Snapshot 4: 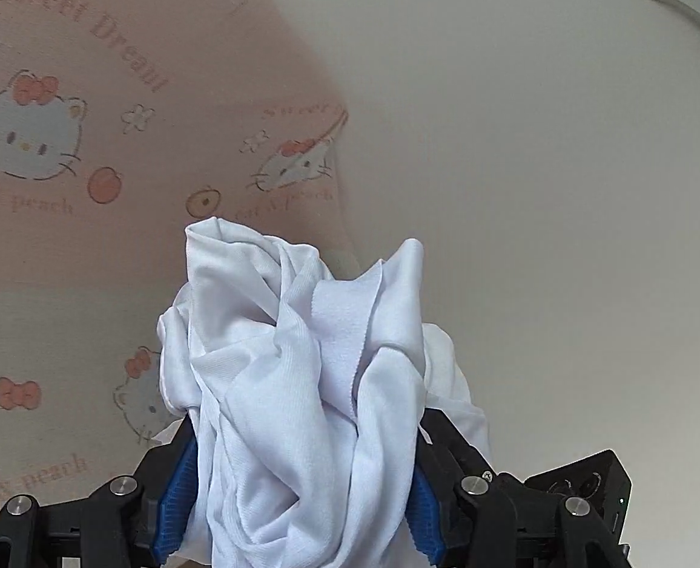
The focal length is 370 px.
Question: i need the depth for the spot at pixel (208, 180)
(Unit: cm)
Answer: That's 64.8 cm.

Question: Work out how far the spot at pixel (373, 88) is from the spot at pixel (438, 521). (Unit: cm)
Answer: I get 88.2 cm.

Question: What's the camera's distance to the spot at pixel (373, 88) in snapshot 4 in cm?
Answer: Estimated at 78.8 cm.

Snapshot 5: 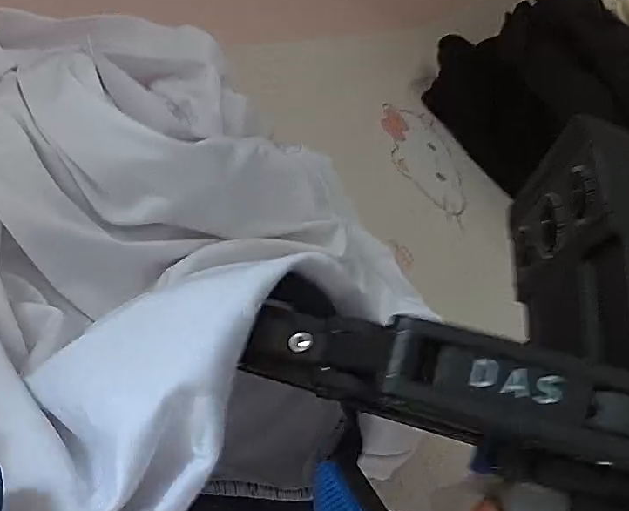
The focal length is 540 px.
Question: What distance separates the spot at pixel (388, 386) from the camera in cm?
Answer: Estimated at 10.2 cm.

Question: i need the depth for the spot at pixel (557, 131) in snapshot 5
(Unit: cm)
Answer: Looks like 47.1 cm.

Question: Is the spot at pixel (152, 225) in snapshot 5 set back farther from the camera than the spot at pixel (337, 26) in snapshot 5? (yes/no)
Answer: No

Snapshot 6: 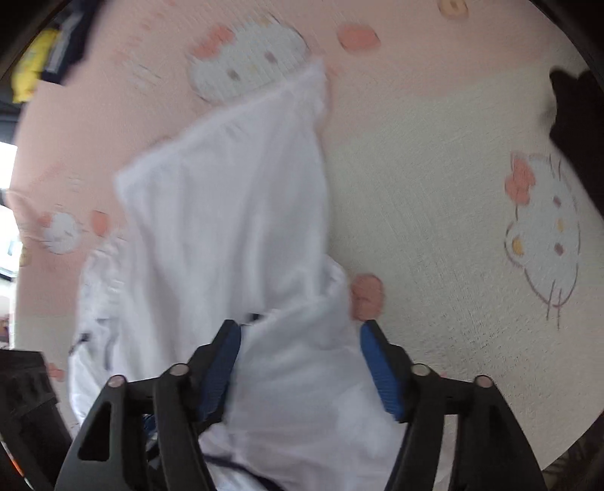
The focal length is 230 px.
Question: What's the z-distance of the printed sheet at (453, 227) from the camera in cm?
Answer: Estimated at 15.3 cm.

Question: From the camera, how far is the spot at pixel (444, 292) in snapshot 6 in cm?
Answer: Approximately 14.4 cm.

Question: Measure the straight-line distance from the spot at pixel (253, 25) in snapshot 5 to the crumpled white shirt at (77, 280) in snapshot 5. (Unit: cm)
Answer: Roughly 35.8 cm.

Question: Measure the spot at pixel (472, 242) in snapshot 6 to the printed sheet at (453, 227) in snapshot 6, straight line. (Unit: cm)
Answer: Roughly 2.0 cm in a straight line.

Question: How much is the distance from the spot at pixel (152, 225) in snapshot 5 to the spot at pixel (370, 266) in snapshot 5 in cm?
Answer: approx 12.3 cm

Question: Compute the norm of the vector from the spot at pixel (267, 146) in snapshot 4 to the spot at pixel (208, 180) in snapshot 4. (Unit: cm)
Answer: The distance is about 15.3 cm.

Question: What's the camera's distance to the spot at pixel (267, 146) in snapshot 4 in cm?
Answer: Its depth is about 72.8 cm.

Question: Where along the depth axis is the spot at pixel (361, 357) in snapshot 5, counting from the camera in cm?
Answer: Its depth is about 11.4 cm.

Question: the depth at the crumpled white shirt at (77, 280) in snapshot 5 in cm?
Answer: Approximately 19.3 cm.

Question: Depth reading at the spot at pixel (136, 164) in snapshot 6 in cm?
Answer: Close to 30.3 cm.

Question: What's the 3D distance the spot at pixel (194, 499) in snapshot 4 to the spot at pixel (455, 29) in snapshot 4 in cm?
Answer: Close to 85.6 cm.

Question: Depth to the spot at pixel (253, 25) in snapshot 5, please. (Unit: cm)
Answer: 46.9 cm from the camera.

